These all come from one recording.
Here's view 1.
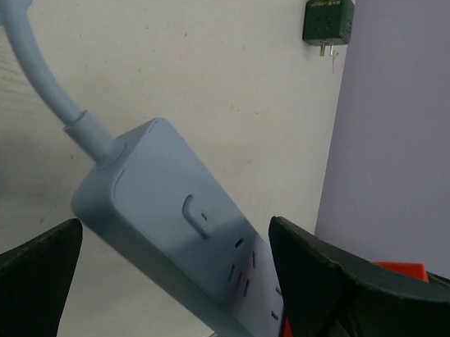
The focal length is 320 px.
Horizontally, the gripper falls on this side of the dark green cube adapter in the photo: left
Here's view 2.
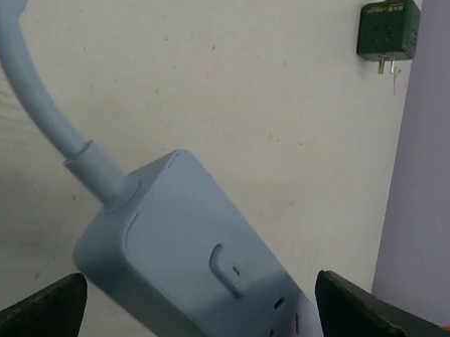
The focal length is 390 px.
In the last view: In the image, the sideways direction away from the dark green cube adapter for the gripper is left.
